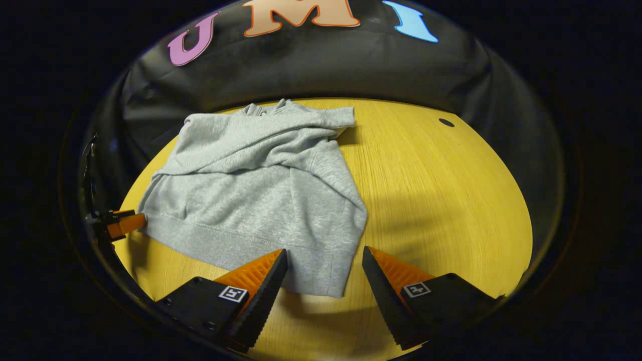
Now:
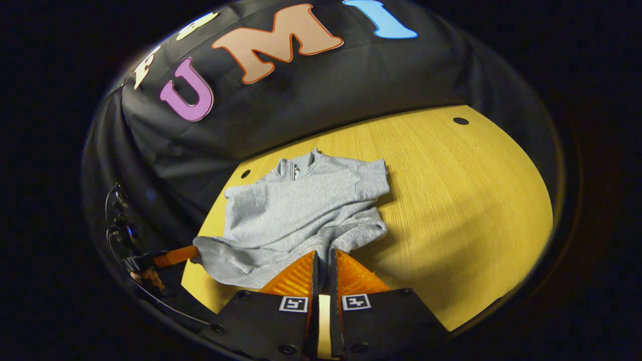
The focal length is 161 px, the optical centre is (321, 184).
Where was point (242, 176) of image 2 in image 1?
hidden
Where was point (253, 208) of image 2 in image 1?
[207, 133]
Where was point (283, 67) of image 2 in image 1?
[288, 30]
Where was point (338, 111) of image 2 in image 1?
[324, 76]
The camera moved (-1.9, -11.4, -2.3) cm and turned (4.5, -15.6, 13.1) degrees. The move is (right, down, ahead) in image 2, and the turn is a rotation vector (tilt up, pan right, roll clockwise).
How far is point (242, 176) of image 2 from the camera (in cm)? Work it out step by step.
In image 1: hidden, so can't triangulate
Estimated depth: about 63.8 cm
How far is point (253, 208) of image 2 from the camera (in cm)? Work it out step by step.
In image 1: (207, 133)
Lens distortion: too large to triangulate
Estimated depth: about 35.3 cm
